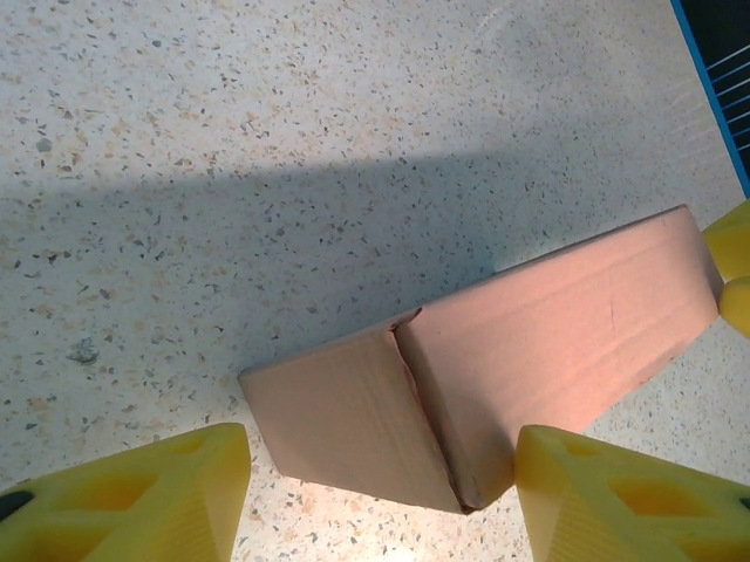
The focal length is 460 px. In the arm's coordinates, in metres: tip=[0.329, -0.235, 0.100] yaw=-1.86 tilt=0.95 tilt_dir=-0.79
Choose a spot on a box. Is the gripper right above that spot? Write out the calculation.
Box: at (407, 410)
Where the gripper would land: (245, 440)
Error right in the picture ≈ 0.003 m
Error up in the picture ≈ 0.007 m
Picture right, in the arm's axes = (cos(yaw), sin(yaw)) = (cos(-1.86), sin(-1.86)) = (-0.285, -0.958)
Picture up, in the arm's axes = (-sin(yaw), cos(yaw)) = (0.958, -0.285)
Move = error right × picture right + error up × picture up = 0.003 × (-0.285, -0.958) + 0.007 × (0.958, -0.285) = (0.006, -0.005) m
New position = tip + move = (0.329, -0.235) + (0.006, -0.005) = (0.335, -0.240) m
Length of the move = √(0.006² + (-0.005)²) = 0.008 m
Lined up (within 0.02 m)? 0.008 < 0.02, so yes
